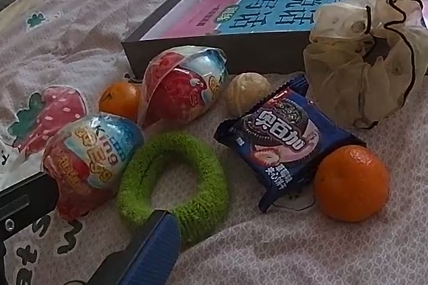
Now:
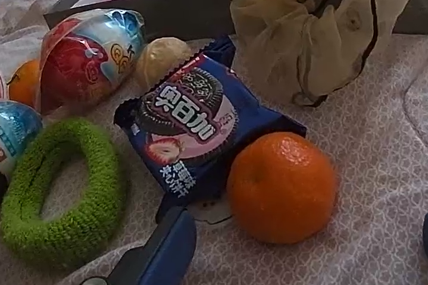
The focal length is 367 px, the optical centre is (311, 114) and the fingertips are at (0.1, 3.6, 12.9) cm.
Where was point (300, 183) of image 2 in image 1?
[370, 178]
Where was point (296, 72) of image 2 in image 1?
[358, 104]
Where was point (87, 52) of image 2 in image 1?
[191, 81]
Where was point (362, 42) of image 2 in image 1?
[404, 84]
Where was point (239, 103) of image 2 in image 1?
[320, 125]
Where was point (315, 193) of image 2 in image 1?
[378, 185]
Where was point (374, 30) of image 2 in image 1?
[412, 76]
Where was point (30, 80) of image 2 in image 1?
[124, 99]
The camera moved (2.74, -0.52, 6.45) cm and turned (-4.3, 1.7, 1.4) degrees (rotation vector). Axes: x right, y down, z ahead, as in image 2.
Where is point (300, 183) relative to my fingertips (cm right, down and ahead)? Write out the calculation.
Same point in image 1: (370, 178)
Lens distortion: small
Corrected for the turn = (370, 178) rotated by (4.3, -1.7, -1.4) degrees = (360, 148)
Parallax in x = 360 - 300 = 60 px
Pixels from centre = 360 - 311 = 49 px
Depth = (focal length × move right - pixels from centre × move ahead) / parallax = (367 × 2.74 - 49 × 6.45) / 60 = (1005.58 - 316.05) / 60 = 689.53 / 60 = 11.5 cm
Right of the camera = (x - centre x) × depth / focal length = (300 - 311) × 11.5 / 367 = -0.3 cm
Down from the camera = (y - centre y) × depth / focal length = (183 - 114) × 11.5 / 367 = 2.2 cm
Offset = (right, down, depth) - fingertips = (-0.3, 2.2, 11.5) - (0.1, 3.6, 12.9) = (-0.4, -1.4, -1.4) cm
Between the fingers? maybe
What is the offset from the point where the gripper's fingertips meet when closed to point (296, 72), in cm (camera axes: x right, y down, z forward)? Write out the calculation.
Same point in image 1: (358, 104)
Lens distortion: small
Corrected for the turn = (358, 104) rotated by (4.3, -1.7, -1.4) degrees = (347, 75)
Parallax in x = 347 - 296 = 51 px
Pixels from centre = 347 - 311 = 36 px
Depth = (focal length × move right - pixels from centre × move ahead) / parallax = (367 × 2.74 - 36 × 6.45) / 51 = (1005.58 - 232.2) / 51 = 773.38 / 51 = 15.2 cm
Right of the camera = (x - centre x) × depth / focal length = (296 - 311) × 15.2 / 367 = -0.6 cm
Down from the camera = (y - centre y) × depth / focal length = (72 - 114) × 15.2 / 367 = -1.7 cm
Offset = (right, down, depth) - fingertips = (-0.6, -1.7, 15.2) - (0.1, 3.6, 12.9) = (-0.7, -5.3, 2.3) cm
Between the fingers? no
